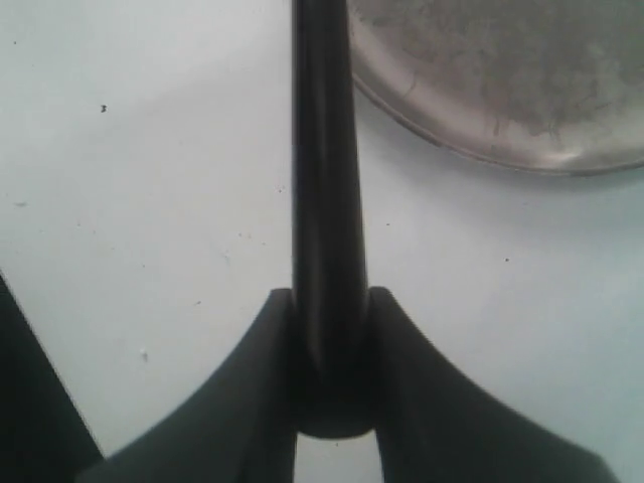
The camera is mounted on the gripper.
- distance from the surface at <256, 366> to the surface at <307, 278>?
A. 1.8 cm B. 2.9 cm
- B
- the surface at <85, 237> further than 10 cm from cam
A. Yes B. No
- A
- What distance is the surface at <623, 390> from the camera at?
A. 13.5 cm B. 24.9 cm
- B
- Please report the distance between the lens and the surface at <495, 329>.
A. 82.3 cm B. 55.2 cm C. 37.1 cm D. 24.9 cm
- D
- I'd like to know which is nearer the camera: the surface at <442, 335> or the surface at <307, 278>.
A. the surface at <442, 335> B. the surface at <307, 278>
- B
